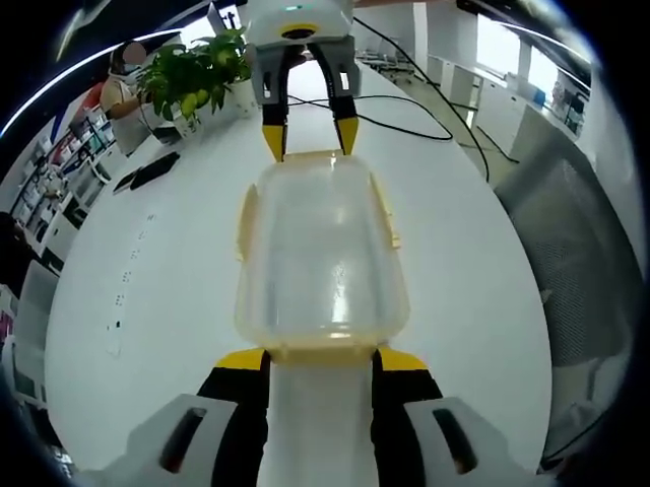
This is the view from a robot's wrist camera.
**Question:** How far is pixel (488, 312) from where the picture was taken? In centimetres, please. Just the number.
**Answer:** 16.7

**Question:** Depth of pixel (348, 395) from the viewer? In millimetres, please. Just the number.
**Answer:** 149

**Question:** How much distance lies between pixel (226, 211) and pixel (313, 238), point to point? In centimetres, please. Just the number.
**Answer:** 14.3

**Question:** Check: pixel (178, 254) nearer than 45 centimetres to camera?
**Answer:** yep

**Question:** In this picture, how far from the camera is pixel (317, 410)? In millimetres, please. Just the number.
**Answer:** 144

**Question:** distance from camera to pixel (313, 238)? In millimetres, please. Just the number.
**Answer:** 226

